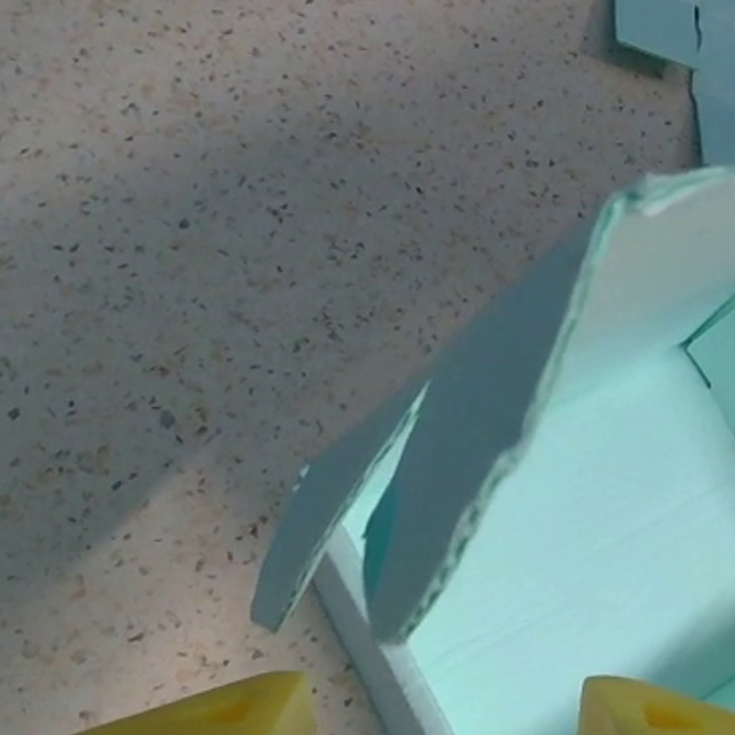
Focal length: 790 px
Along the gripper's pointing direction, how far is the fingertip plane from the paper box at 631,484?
5.7 inches
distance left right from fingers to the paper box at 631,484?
right by 2.2 inches
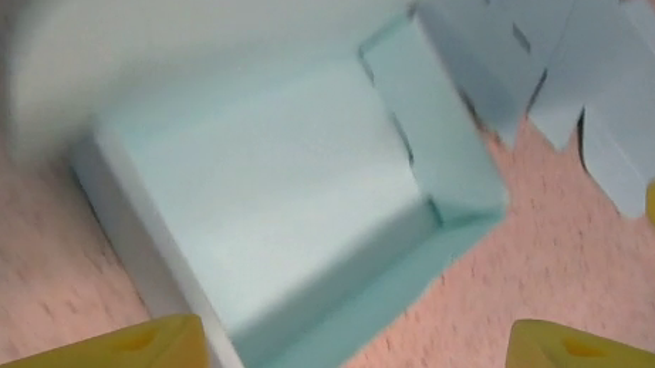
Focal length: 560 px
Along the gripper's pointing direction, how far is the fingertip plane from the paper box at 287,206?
5.1 inches
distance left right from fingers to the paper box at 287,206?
left by 1.2 inches
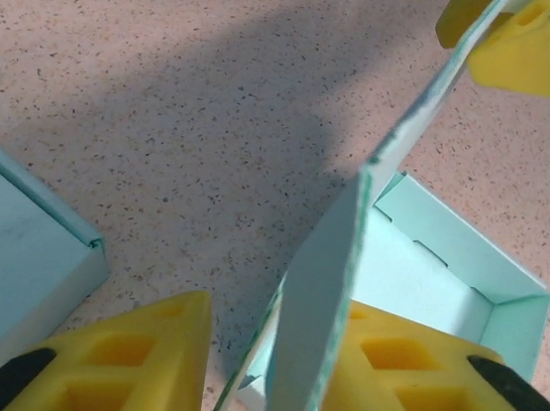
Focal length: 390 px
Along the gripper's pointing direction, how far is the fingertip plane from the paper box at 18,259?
2.2 inches
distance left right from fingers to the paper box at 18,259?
left by 3.9 inches
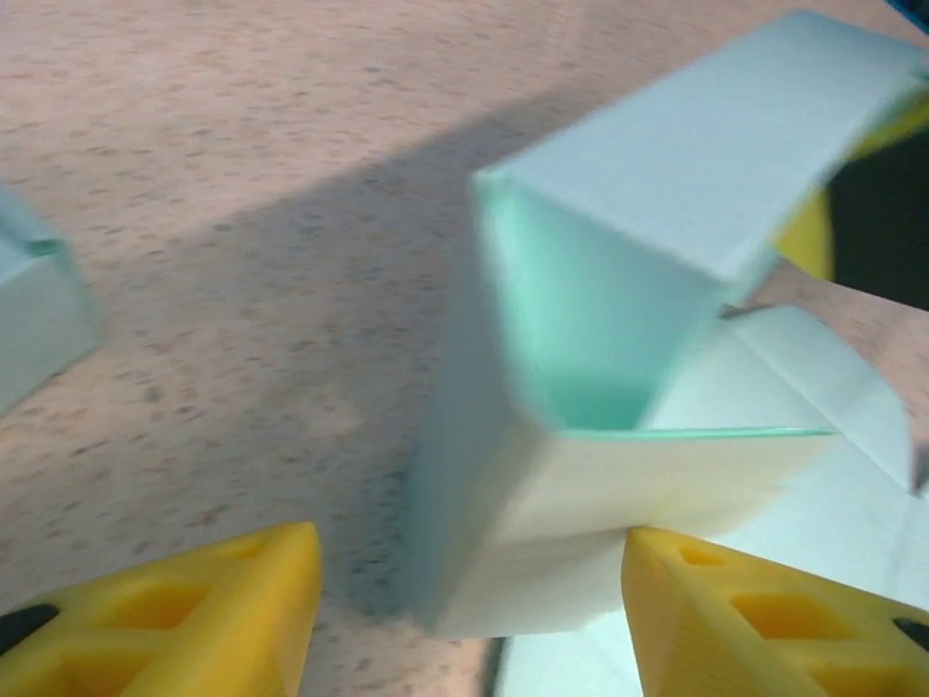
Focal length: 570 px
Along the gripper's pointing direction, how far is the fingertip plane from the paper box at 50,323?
2.3 inches
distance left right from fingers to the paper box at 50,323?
left by 4.2 inches
